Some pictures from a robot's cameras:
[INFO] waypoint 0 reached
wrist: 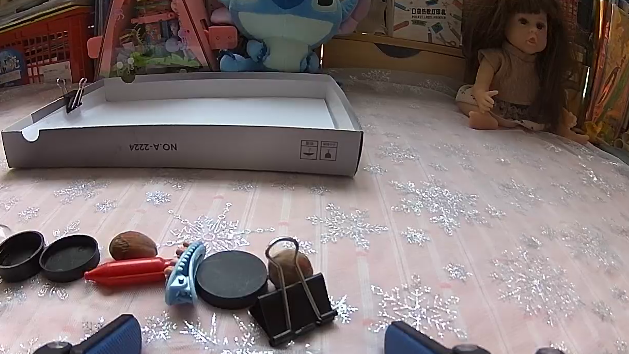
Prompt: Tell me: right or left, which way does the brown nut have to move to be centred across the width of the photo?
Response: right

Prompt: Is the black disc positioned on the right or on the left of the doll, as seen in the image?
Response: left

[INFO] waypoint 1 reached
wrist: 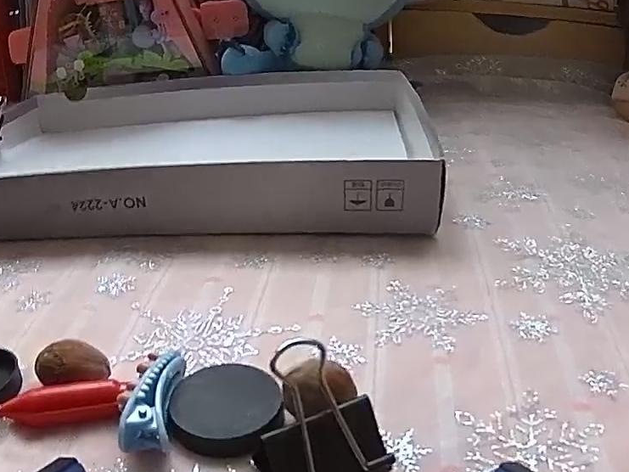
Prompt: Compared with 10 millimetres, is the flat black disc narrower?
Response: no

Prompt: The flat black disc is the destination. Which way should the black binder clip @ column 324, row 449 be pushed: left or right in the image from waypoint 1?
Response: left

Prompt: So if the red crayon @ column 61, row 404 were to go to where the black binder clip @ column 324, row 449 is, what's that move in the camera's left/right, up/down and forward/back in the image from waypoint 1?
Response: right 78 millimetres, then down 8 millimetres, then back 16 millimetres

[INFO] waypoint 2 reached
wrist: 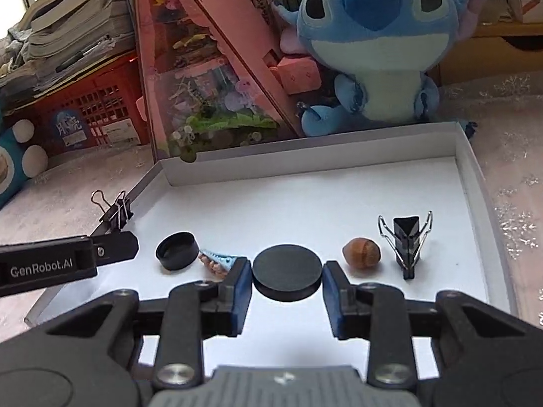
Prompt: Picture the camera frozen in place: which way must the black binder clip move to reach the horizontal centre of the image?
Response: left

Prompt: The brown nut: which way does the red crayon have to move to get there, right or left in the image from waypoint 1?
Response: right

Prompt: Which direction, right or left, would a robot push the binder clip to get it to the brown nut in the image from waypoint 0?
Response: left

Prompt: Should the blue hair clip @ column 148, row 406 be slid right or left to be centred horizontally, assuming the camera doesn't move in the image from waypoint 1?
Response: right

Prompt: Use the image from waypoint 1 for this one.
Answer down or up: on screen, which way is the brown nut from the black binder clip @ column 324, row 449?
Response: up

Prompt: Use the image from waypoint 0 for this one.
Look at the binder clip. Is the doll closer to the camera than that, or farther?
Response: farther

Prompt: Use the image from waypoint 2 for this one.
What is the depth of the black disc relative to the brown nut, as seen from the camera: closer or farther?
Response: closer

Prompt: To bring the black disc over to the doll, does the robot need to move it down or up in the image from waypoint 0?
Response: up

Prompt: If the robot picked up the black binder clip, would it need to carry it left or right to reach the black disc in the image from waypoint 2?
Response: left

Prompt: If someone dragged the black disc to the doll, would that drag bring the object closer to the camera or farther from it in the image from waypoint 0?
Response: farther

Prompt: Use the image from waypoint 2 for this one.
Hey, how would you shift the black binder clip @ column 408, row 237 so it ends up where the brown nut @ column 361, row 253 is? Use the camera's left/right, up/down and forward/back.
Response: left 24 millimetres, then down 12 millimetres, then forward 19 millimetres

